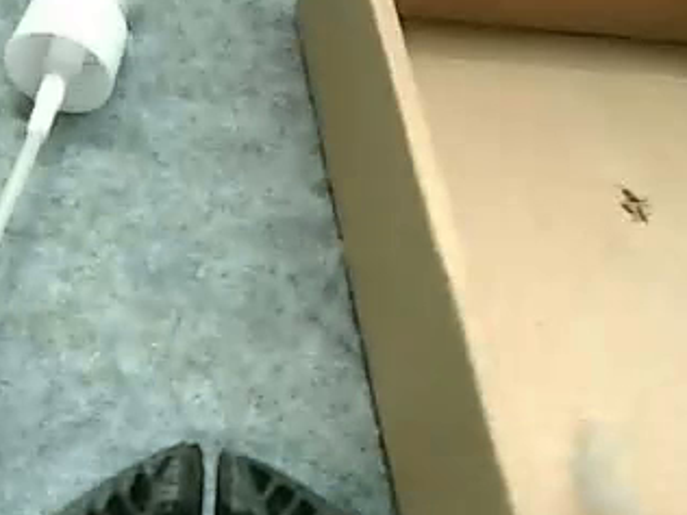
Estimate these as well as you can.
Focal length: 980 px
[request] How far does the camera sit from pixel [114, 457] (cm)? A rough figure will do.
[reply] 18
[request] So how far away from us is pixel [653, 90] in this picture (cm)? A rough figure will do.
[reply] 28
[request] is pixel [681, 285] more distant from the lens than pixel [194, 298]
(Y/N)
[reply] Y.
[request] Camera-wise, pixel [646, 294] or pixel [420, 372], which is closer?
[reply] pixel [420, 372]
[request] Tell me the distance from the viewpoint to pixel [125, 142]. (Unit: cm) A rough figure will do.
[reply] 21
